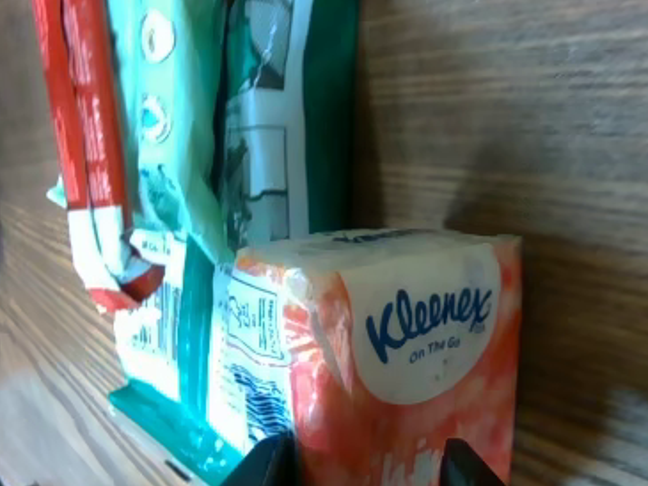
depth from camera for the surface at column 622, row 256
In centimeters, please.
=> 9.8 centimeters
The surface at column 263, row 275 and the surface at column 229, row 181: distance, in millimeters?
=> 81 millimeters
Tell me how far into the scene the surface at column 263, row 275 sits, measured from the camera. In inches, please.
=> 3.3 inches
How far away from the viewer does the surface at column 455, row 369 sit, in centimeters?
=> 9.6 centimeters
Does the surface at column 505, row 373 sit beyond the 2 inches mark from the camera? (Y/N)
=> Y
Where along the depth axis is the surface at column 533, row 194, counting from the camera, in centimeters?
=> 11.0 centimeters
